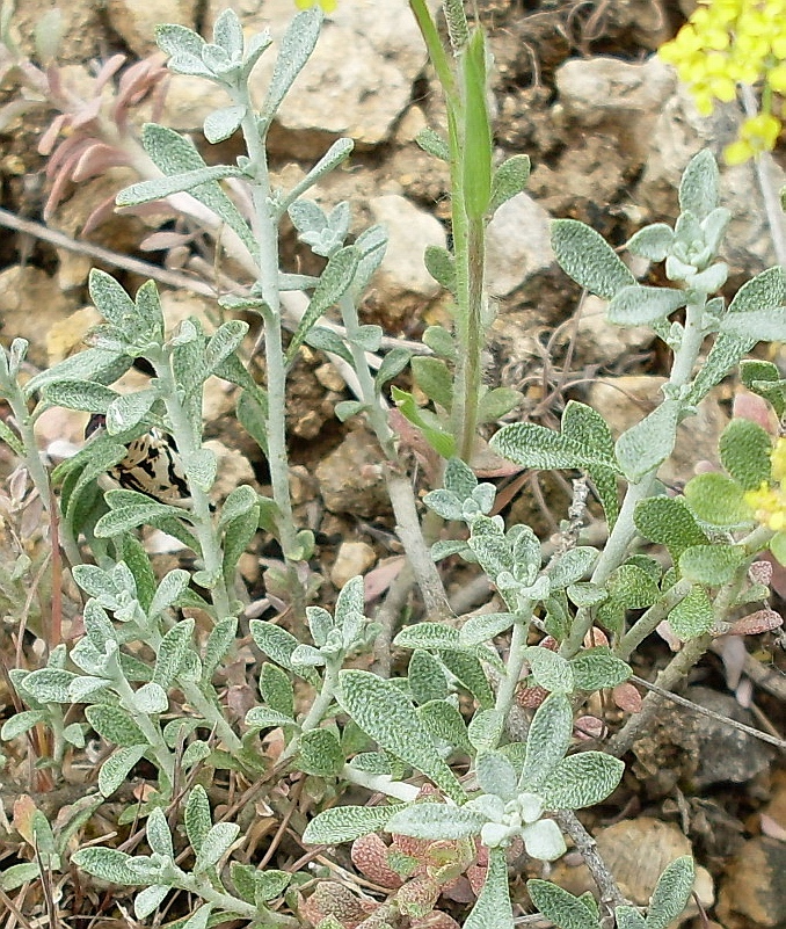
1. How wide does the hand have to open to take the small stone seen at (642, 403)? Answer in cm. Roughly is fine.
1
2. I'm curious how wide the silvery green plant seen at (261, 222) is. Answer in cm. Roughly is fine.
2
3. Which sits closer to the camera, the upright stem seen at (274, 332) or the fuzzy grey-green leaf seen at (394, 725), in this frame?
fuzzy grey-green leaf
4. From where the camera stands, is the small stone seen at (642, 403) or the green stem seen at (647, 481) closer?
green stem
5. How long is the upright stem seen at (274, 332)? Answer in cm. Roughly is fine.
5
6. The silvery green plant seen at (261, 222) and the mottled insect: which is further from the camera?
mottled insect
